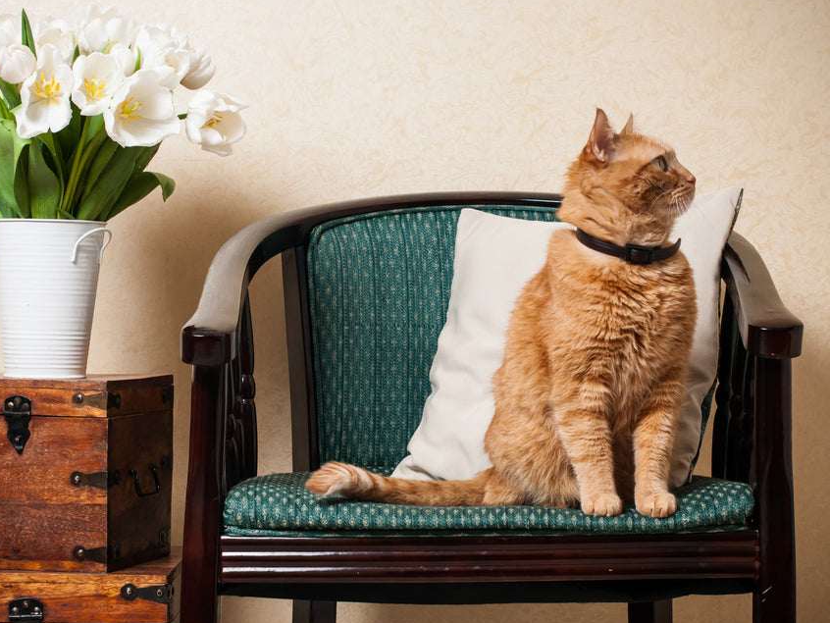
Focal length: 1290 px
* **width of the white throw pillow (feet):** 1.5
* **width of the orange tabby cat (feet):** 0.6
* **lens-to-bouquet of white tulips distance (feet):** 4.3
